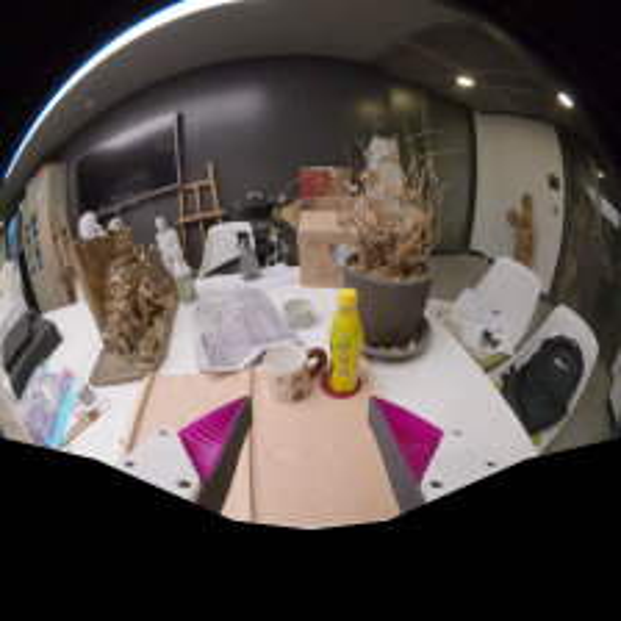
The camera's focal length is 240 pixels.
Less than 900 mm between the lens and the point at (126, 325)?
Yes.
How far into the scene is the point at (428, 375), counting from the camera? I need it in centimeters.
52.4 cm.
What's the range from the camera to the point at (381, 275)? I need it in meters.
0.546 m.
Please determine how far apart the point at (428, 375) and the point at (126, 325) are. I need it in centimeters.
79.2 cm.
